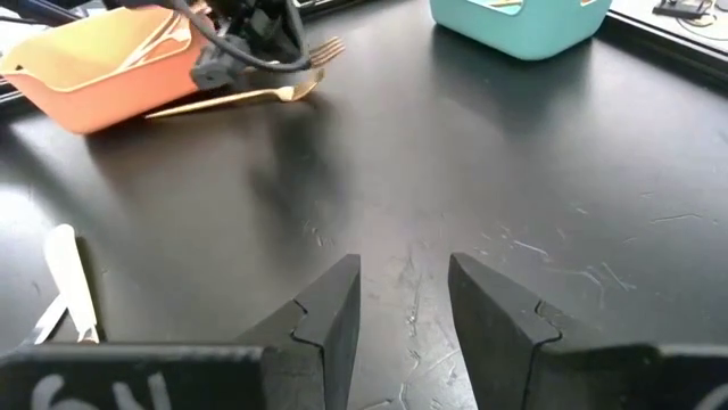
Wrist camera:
**Question:** Between the point at x=553, y=30 and the point at x=563, y=91, how far is it (inches)?
**Answer:** About 2.6 inches, straight-line.

**Question:** Distance of the point at x=162, y=55 from the lens (inches)?
**Answer:** Roughly 14.9 inches.

**Question:** Need depth of the point at x=77, y=153 from the camera. I need it in inches.
**Answer:** 15.5 inches.

